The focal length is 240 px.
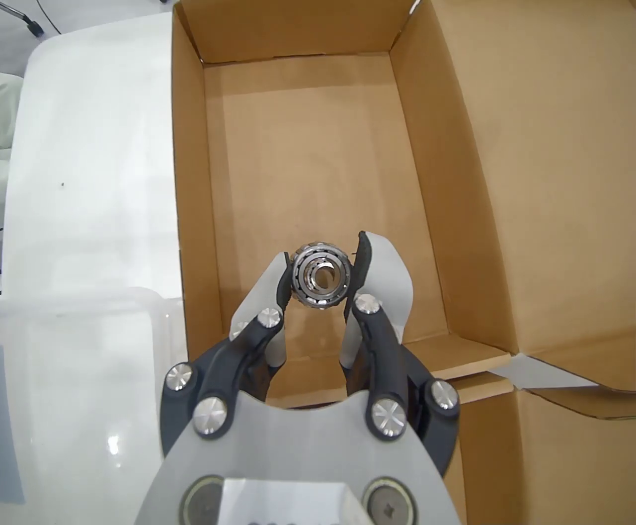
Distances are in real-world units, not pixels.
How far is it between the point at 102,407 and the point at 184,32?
1.096 feet

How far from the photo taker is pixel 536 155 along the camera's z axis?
0.16 metres

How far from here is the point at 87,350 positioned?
198 millimetres

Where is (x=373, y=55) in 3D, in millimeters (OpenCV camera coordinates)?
(67, -212, 243)

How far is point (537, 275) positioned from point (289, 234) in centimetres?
18.7

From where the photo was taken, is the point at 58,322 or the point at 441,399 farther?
the point at 58,322

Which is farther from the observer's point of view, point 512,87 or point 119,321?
point 119,321

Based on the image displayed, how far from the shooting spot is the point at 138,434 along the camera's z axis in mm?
191

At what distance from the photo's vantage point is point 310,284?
0.400ft

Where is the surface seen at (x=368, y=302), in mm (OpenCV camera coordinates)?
(22, 18, 91)

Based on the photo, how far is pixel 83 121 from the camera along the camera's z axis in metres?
0.23

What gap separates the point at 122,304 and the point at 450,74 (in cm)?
33.3

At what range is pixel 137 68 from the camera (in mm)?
235

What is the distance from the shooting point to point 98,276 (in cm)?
20.7

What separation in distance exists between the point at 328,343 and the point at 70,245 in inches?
9.96

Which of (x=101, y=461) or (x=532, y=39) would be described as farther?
(x=101, y=461)

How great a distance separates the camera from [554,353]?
0.466 ft

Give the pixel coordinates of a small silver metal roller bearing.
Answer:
(320,279)
